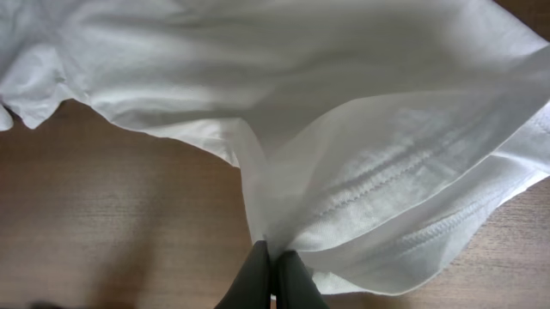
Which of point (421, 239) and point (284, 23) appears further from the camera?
point (421, 239)

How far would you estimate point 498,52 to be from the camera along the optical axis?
0.231m

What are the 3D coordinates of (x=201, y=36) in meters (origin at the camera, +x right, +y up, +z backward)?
(-0.070, 0.115, -0.273)

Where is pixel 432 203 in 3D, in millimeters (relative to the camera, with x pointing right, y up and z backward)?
(152, -48, -262)

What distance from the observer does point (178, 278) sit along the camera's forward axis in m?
0.375

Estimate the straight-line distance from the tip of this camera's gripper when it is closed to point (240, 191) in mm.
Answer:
225

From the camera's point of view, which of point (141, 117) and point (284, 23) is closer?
point (284, 23)

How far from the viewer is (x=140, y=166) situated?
331 millimetres

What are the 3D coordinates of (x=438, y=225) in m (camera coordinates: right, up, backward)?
(0.166, -0.072, -0.276)

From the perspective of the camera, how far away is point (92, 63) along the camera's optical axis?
0.992 ft

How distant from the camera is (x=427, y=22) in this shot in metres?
0.235

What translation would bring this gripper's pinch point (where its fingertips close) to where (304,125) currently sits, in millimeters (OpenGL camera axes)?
(32, 63, -185)

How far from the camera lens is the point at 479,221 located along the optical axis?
27.5 cm

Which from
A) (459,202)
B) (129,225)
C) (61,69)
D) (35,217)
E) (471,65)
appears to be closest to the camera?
(471,65)

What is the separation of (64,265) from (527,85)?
589mm

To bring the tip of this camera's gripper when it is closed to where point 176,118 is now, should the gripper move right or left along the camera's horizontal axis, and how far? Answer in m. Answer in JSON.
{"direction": "left", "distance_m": 0.105}

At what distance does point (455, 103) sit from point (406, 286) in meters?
0.197

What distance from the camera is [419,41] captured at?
0.790ft

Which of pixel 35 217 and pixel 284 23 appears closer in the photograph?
pixel 284 23

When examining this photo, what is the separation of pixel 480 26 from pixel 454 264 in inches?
9.29

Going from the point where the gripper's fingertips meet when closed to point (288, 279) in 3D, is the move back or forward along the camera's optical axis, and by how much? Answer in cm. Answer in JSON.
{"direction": "back", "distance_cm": 2.8}

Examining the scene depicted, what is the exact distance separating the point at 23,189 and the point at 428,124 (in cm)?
49.9

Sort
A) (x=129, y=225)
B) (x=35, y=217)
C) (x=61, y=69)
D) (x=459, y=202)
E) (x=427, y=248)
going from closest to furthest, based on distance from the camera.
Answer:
(x=459, y=202) < (x=427, y=248) < (x=61, y=69) < (x=129, y=225) < (x=35, y=217)

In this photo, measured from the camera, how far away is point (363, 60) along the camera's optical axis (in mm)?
253

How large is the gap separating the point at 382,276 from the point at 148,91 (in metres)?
0.326

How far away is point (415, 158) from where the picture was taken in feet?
0.808

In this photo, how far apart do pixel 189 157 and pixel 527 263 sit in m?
0.371
